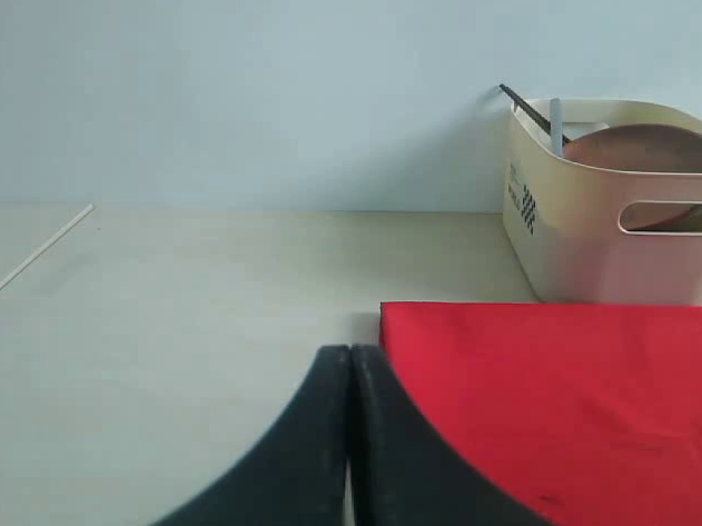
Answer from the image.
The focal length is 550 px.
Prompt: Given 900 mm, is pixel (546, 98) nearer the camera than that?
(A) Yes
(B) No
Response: A

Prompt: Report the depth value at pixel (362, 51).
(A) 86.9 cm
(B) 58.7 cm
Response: B

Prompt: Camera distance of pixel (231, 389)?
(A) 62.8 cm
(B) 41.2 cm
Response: B

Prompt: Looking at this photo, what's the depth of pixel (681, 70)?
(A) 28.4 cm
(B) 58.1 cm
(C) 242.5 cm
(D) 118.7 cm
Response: B

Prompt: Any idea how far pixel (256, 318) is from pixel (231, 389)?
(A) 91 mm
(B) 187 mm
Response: A

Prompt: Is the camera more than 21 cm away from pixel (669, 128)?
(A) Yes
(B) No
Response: A

